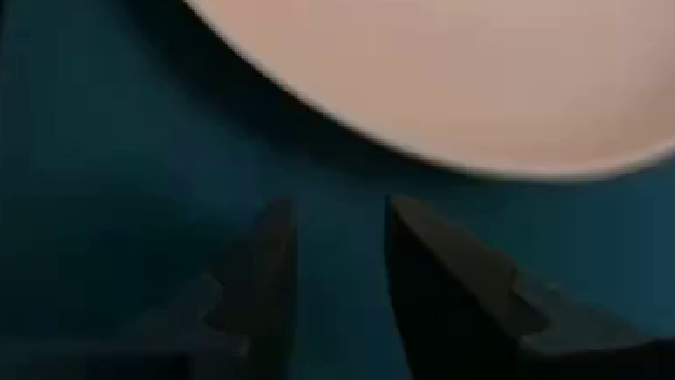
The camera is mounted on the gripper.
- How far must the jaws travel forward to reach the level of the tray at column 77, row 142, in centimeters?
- Approximately 3.2 centimeters.
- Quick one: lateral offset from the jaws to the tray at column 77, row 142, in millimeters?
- Just about 61 millimeters left.
